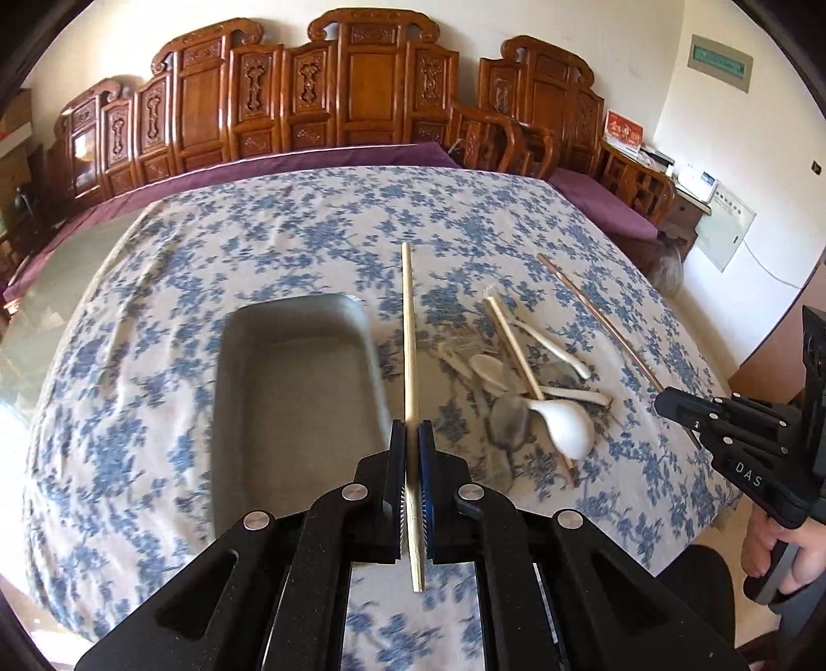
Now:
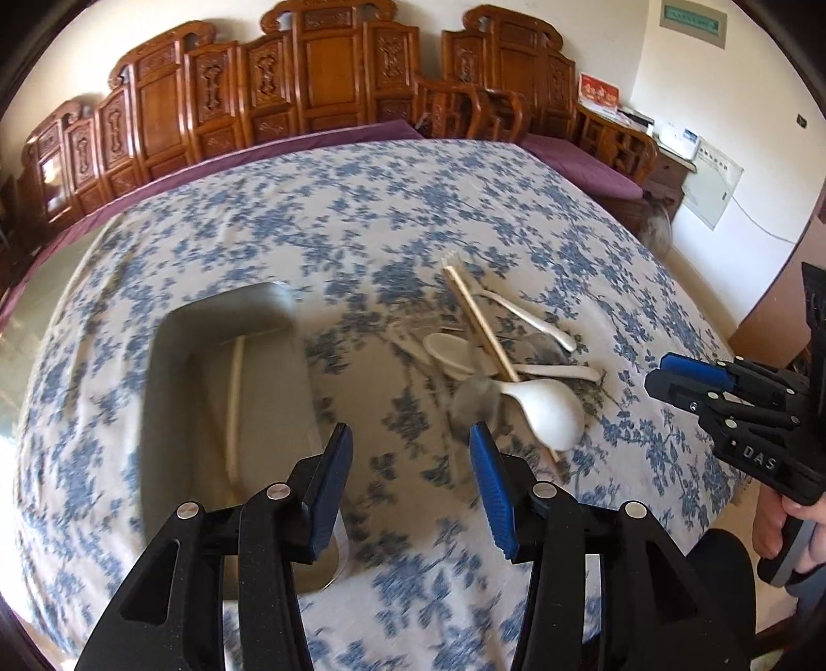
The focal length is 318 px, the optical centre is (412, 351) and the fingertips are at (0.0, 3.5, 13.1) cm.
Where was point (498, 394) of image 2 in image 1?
[527, 409]
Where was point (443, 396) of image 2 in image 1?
[482, 407]
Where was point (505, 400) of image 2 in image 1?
[532, 414]
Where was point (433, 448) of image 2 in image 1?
[472, 449]
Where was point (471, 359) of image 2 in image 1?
[505, 379]
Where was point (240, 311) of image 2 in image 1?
[308, 317]
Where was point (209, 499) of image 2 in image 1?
[266, 491]
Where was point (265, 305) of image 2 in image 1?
[334, 315]
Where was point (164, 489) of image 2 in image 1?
[226, 478]
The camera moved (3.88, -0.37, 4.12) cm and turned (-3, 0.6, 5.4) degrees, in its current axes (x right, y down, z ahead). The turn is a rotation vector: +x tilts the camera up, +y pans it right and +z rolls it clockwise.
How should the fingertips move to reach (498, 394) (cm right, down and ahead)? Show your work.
In image 1: (527, 409)
Lens distortion: too large to triangulate
Depth by eye: about 22.3 cm
Right of the camera: about 6.2 cm
Down from the camera: about 3.1 cm
From the fingertips = (right, down, depth) - fingertips = (6.2, 3.1, 22.3) - (0.0, 3.5, 13.1) = (6.2, -0.4, 9.2) cm
Between the fingers? no
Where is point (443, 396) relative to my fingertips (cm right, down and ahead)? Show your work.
In image 1: (482, 407)
Lens distortion: small
Corrected for the turn = (482, 407) rotated by (3, -0.6, -5.4) degrees = (482, 383)
Shift in x = 482 - 443 = 39 px
Pixels from centre = 482 - 412 = 70 px
Depth = (focal length * move right - pixels from centre * move ahead) / shift = (318 * 3.88 - 70 * 4.12) / 39 = (1233.84 - 288.4) / 39 = 945.44 / 39 = 24.2 cm
Right of the camera = (x - centre x) * depth / focal length = (443 - 412) * 24.2 / 318 = 2.4 cm
Down from the camera = (y - centre y) * depth / focal length = (396 - 351) * 24.2 / 318 = 3.4 cm
From the fingertips = (right, down, depth) - fingertips = (2.4, 3.4, 24.2) - (0.0, 3.5, 13.1) = (2.4, -0.1, 11.1) cm
Between the fingers? no
